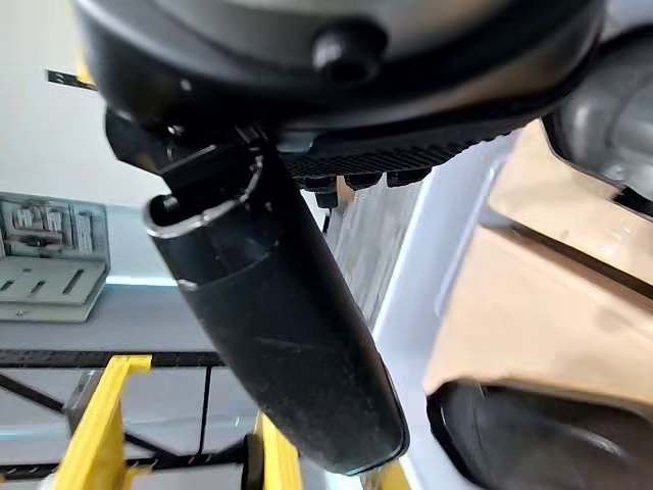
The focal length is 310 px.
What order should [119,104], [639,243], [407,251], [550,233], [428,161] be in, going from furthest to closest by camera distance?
[407,251], [550,233], [639,243], [428,161], [119,104]

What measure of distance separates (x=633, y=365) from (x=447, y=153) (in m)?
0.338

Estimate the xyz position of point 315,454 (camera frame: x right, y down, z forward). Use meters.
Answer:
(-0.003, 0.054, 0.083)

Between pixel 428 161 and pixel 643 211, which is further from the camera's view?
pixel 643 211

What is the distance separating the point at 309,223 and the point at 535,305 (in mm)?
397

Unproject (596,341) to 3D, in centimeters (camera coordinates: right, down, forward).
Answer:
(26.7, 8.6, 30.2)

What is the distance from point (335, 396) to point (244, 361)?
24mm

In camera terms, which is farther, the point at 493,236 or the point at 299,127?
the point at 493,236

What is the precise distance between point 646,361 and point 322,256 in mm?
352

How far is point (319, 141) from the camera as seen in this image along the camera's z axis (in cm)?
6.6

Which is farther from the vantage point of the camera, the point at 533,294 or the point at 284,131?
the point at 533,294

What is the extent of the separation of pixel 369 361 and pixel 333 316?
18mm

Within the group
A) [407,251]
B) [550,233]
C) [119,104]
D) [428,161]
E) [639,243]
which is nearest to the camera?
[119,104]

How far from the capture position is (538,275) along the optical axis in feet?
1.204

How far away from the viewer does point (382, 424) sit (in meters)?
0.082

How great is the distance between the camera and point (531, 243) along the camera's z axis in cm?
38.5

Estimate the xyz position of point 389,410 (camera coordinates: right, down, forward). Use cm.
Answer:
(1.7, 4.2, 8.4)

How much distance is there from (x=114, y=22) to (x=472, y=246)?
476 millimetres

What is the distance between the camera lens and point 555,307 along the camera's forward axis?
1.128 feet

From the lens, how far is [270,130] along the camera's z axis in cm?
6.1

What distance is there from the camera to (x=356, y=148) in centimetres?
6.9

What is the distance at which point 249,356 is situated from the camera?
0.218 ft

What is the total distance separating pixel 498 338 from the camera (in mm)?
409
